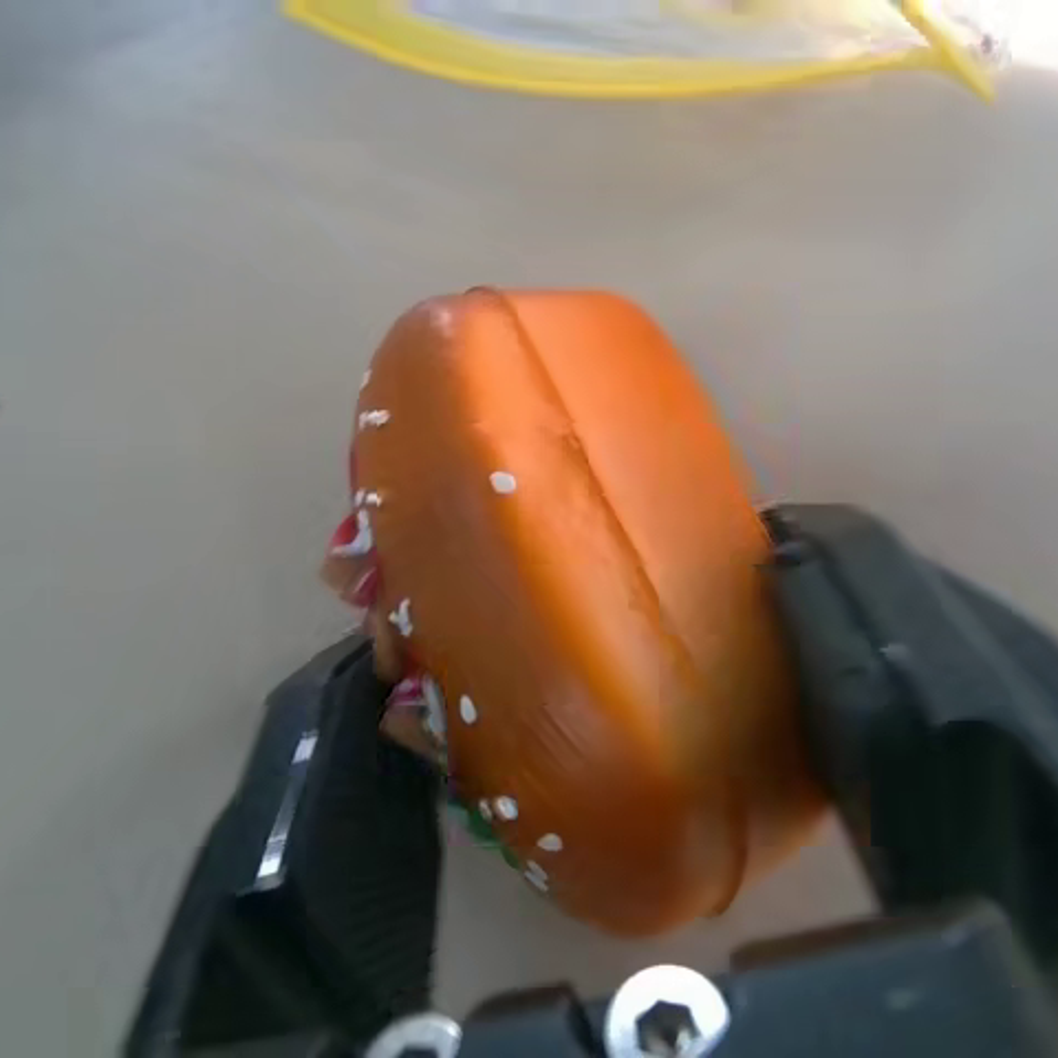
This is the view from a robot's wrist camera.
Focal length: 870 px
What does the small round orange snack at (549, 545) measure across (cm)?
3.9 cm.
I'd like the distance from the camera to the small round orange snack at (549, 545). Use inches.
2.9 in.
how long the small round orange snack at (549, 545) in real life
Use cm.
6.4 cm.
